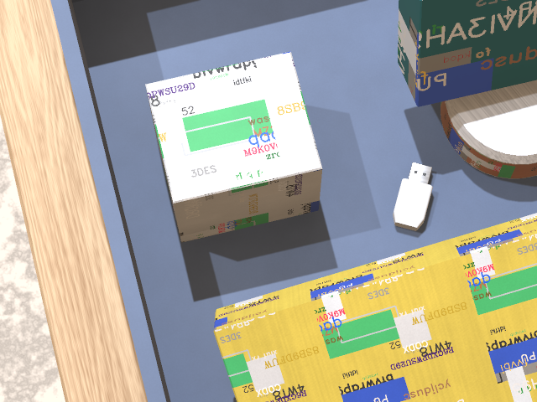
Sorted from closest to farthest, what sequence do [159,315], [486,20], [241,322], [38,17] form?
[241,322]
[486,20]
[159,315]
[38,17]

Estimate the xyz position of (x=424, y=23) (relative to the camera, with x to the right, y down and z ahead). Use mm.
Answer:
(83, -95, 840)

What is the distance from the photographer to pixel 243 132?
858mm

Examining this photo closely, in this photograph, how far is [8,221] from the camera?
1.607 metres

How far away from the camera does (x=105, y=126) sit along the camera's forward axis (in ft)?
3.096

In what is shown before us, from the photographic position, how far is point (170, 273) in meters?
0.916

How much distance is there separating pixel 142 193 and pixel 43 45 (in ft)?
0.378

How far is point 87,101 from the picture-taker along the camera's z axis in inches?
32.42

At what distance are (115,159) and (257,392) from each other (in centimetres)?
19.9

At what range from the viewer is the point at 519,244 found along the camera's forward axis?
79.0cm

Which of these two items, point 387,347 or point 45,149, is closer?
point 387,347

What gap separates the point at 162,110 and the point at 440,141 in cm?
18.0

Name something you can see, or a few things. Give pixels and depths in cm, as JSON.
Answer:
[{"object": "box", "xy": [236, 146], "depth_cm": 85.6}]

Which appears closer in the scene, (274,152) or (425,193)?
(274,152)

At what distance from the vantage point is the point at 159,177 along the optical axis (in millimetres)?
934

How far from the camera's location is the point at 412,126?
0.943 m

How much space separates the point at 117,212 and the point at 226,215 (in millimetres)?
102

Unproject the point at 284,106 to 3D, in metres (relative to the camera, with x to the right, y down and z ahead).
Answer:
(0.009, -0.052, 0.863)
